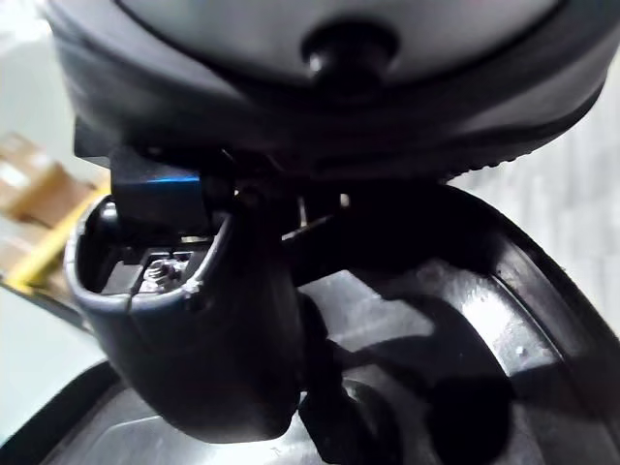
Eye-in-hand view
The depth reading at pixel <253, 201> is 7.0 centimetres.
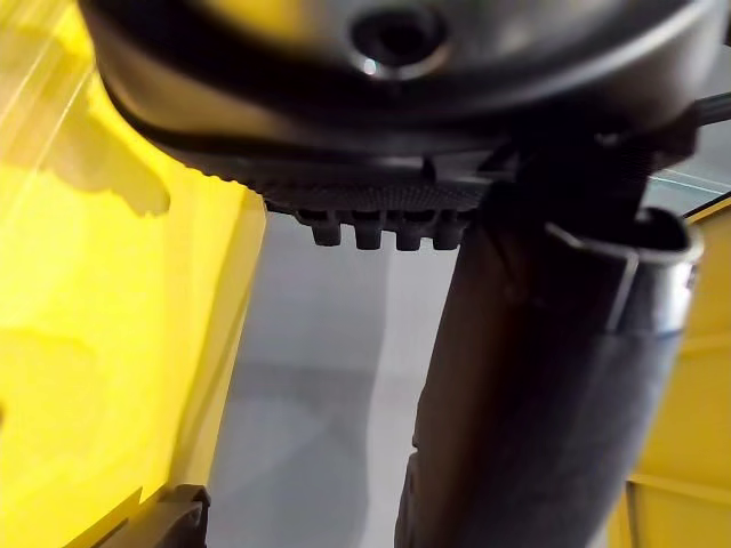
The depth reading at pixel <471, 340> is 5.9 centimetres.
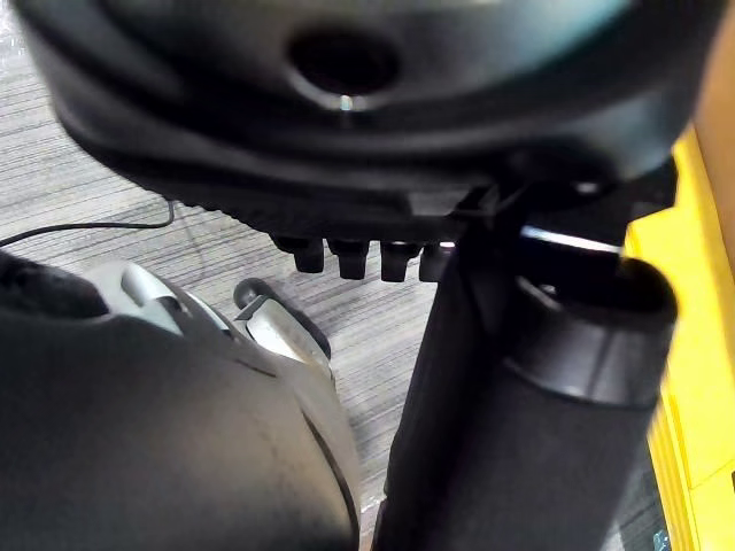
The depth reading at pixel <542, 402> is 5.1 centimetres.
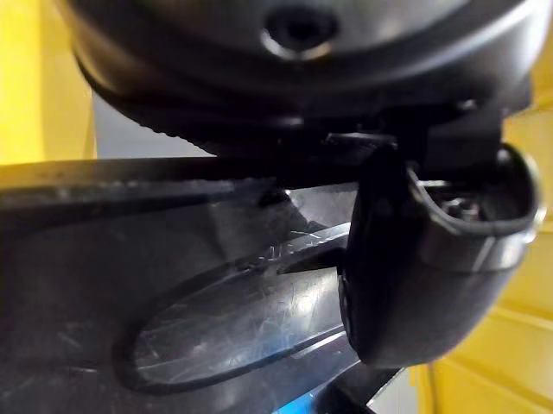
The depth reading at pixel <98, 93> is 6.4 centimetres.
